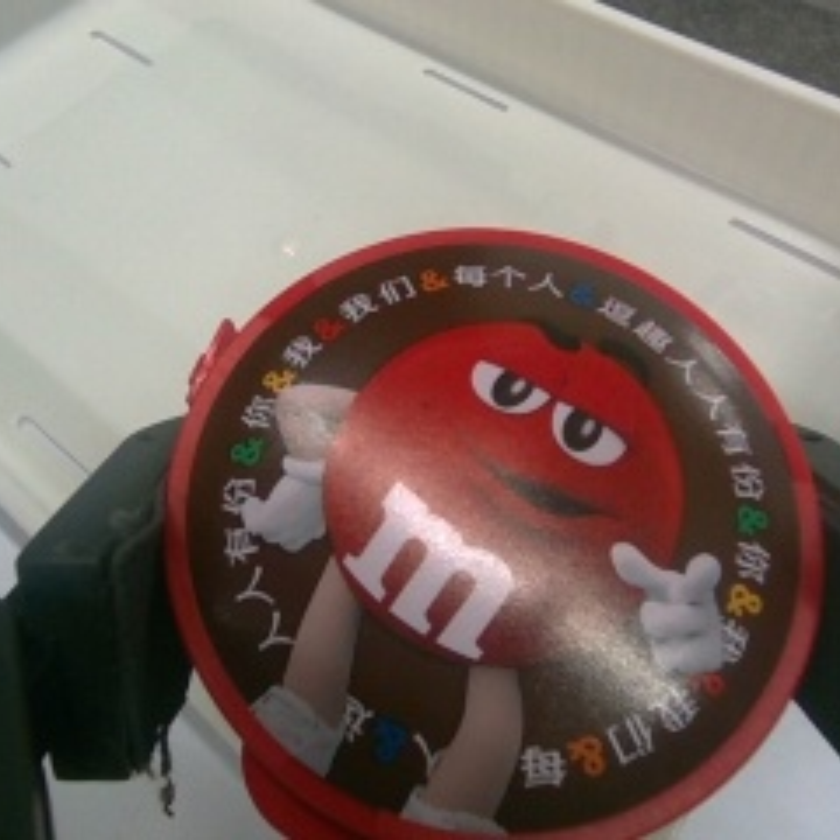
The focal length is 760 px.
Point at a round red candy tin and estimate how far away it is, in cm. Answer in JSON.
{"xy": [495, 558], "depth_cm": 7.6}
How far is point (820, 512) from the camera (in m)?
0.080
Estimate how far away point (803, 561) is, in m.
0.076
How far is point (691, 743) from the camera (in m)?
0.070
